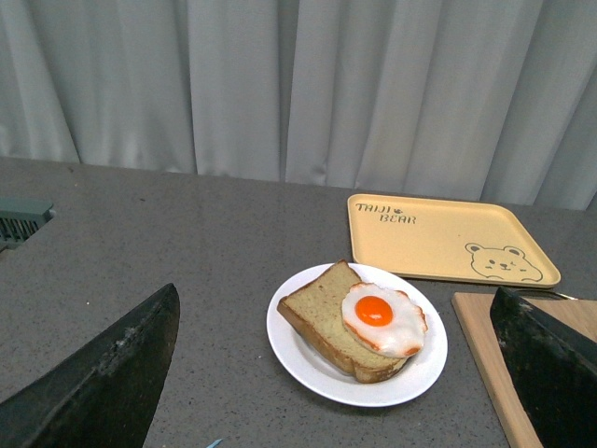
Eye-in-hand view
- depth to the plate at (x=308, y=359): 397mm
